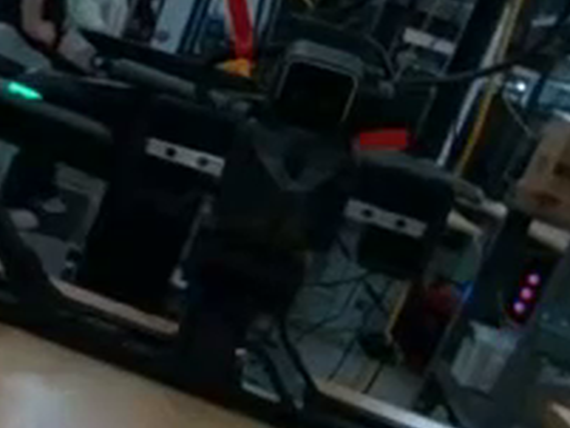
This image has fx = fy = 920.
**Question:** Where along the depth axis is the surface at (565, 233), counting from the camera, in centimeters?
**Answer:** About 272.6 centimeters

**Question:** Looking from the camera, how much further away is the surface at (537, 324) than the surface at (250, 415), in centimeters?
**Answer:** About 186.8 centimeters

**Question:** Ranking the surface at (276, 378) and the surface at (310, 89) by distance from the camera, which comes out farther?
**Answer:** The surface at (276, 378)

